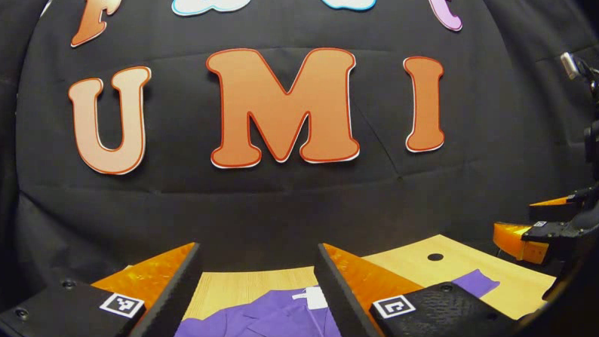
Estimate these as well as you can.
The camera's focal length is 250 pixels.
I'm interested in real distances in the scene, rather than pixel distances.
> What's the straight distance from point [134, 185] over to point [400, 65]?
876 mm
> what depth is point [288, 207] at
659 mm
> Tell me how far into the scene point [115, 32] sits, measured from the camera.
450 mm
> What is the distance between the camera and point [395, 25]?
597 mm
